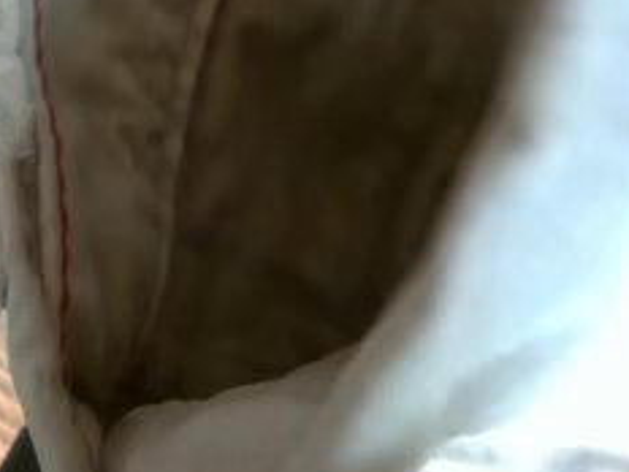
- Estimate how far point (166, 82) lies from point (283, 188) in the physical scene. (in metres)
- Around 0.033 metres
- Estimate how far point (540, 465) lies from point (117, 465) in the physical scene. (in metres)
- Around 0.168 metres
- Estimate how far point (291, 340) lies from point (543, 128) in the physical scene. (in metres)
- Around 0.067 metres
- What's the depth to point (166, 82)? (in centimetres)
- Around 16.3 centimetres
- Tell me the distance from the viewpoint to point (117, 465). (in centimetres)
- Around 8.2 centimetres
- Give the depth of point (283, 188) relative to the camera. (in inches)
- Around 7.1 inches
